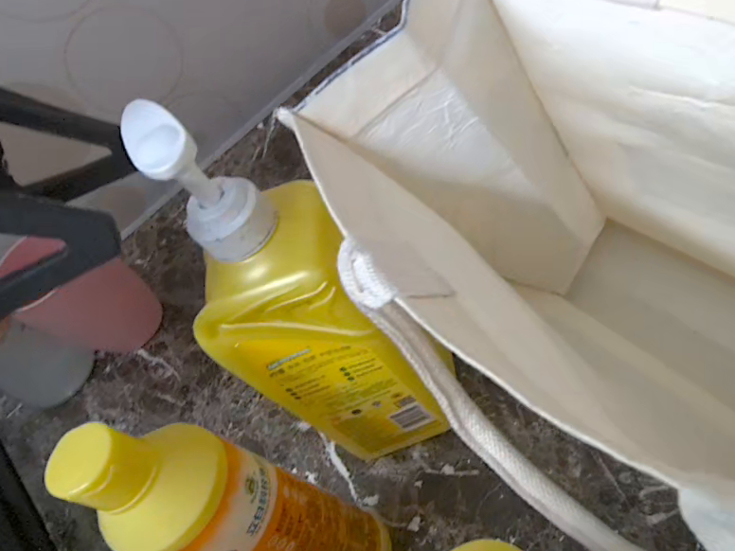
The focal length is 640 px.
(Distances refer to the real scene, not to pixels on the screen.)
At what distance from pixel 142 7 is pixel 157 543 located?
1.827 ft

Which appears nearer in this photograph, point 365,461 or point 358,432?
point 358,432

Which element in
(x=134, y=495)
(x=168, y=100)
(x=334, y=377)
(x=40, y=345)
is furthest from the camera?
(x=168, y=100)

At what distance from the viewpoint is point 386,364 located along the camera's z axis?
0.396 metres

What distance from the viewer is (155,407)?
632 mm

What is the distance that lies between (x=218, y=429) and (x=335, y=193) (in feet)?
1.132

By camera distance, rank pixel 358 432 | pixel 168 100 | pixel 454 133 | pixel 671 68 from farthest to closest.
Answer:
1. pixel 168 100
2. pixel 358 432
3. pixel 454 133
4. pixel 671 68

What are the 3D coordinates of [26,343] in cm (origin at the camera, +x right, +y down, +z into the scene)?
(-25.6, 4.7, 63.5)

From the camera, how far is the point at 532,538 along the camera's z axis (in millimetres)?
429

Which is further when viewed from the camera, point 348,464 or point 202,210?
point 348,464

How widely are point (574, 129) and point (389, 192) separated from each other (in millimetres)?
145

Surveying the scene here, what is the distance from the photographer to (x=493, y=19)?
0.346 meters

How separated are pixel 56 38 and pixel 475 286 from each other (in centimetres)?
56.2

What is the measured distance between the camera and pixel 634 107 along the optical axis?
33.0cm

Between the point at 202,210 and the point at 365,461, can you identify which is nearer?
the point at 202,210

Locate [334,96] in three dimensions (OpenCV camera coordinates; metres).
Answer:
(-0.013, -0.079, 0.316)

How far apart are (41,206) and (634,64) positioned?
0.252 m

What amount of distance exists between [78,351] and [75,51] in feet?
0.876

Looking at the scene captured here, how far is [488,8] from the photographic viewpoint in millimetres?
343

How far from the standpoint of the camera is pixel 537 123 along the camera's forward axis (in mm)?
390

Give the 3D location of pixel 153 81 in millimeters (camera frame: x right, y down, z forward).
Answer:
(-210, -193, 769)

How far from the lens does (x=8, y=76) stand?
70.2 cm

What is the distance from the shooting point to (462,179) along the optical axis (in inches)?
14.62
